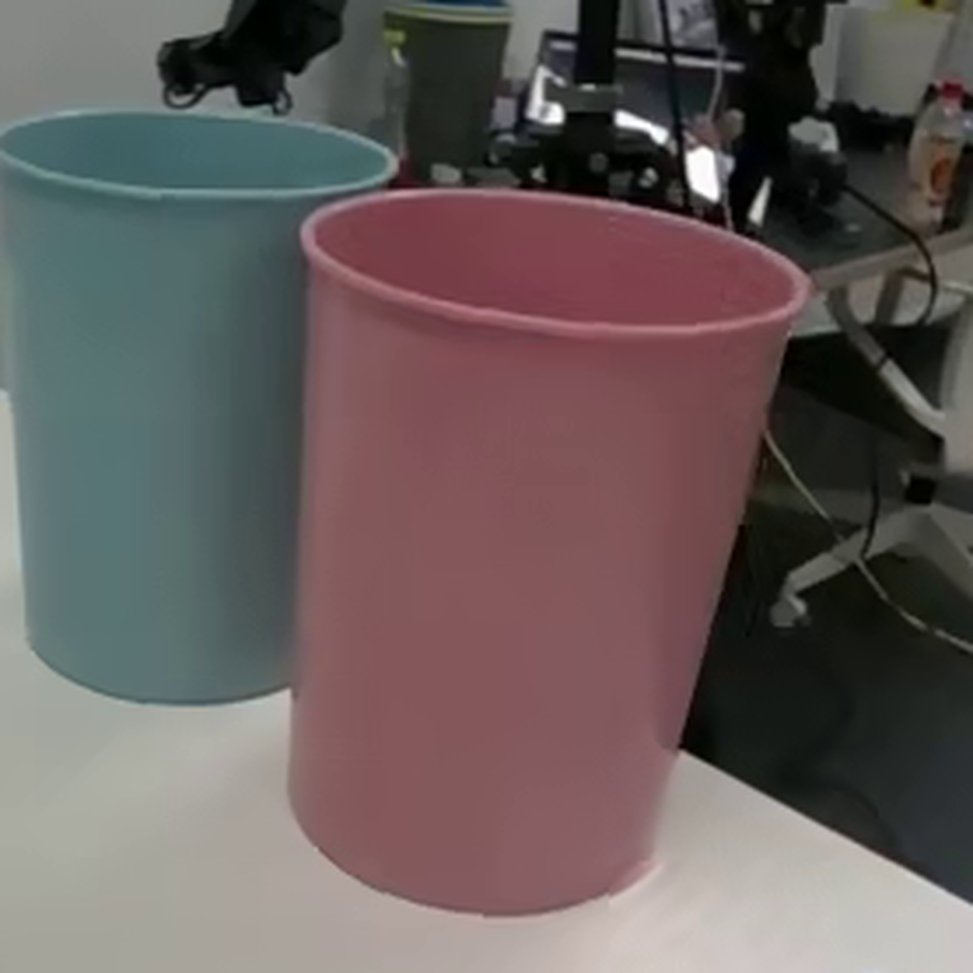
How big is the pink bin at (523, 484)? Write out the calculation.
Physical size ≈ 26.5 cm
Opposite edges: (538, 909), (558, 196)
Size in the image = √((558 - 538)² + (909 - 196)²) = 713 px
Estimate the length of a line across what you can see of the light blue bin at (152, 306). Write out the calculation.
Physical size ≈ 26.3 cm
Opposite edges: (196, 117), (196, 701)
Size in the image = 701 - 117 = 584 px
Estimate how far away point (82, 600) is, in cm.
58.8
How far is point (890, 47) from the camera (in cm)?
263.7
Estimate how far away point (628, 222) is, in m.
0.508
